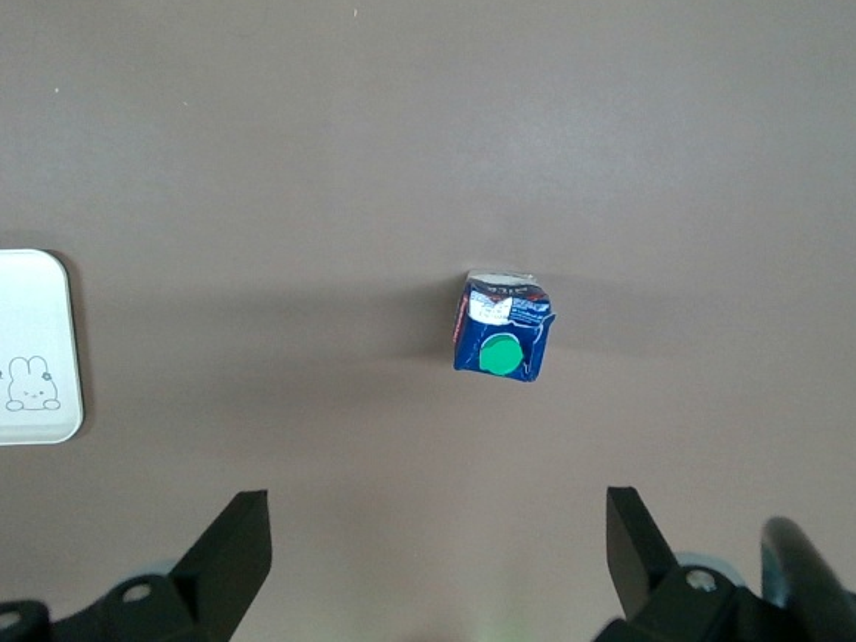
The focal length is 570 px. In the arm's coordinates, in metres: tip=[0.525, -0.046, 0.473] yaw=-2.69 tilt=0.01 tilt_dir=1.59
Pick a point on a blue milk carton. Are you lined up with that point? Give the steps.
Blue milk carton: at (504, 316)
Going straight down, the gripper lands at: (460, 316)
Offset right in the picture ≈ 0.034 m
Offset up in the picture ≈ 0.001 m
Picture right, in the arm's axes = (cos(yaw), sin(yaw)) = (cos(-2.69), sin(-2.69)) = (-0.900, -0.436)
Picture up, in the arm's axes = (-sin(yaw), cos(yaw)) = (0.436, -0.900)
Move = offset right × picture right + offset up × picture up = 0.034 × (-0.900, -0.436) + 0.001 × (0.436, -0.900) = (-0.030, -0.016) m
Goal = tip + move = (0.525, -0.046) + (-0.030, -0.016) = (0.495, -0.062) m
Length of the move = √((-0.030)² + (-0.016)²) = 0.034 m
Lined up (within 0.02 m)? 0.034 ≥ 0.02, so no
